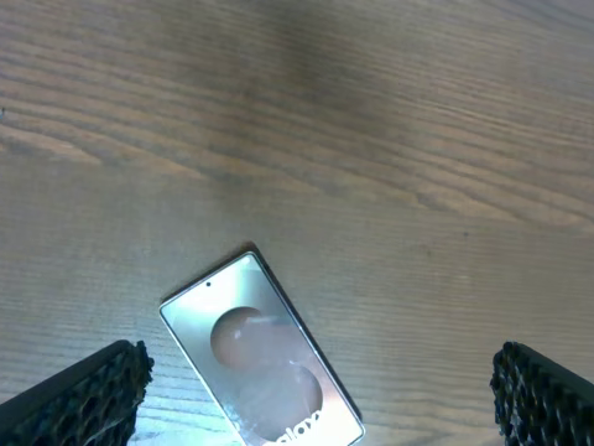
From the end effector fingertips to the phone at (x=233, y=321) it is twenty centimetres.
